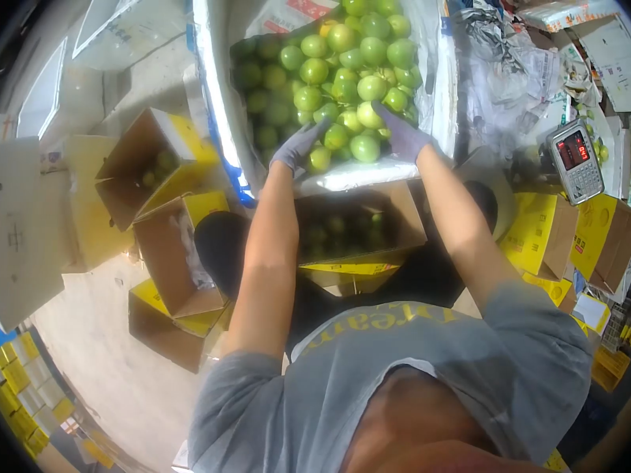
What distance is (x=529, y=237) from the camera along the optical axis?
565mm

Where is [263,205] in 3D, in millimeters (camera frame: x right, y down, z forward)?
(-81, -47, 366)

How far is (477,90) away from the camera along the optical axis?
22.88 inches

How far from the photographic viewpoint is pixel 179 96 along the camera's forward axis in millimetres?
638

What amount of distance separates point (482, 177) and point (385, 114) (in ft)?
1.42

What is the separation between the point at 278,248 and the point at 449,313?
23.9 cm

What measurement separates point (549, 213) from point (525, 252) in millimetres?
154

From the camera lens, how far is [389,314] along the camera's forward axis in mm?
257

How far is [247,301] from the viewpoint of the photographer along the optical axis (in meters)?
0.27

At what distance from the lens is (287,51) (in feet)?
1.30

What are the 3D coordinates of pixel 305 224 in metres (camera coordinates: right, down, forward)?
(-0.027, -0.030, 0.641)

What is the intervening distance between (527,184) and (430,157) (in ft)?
2.52

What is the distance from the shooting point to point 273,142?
51.6 centimetres

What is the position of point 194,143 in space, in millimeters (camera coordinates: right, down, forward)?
(-367, -278, 629)

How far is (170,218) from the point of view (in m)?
0.65

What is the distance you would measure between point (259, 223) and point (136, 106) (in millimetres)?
809

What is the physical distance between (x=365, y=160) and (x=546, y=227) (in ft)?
2.06

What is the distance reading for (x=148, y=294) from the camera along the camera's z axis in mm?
543
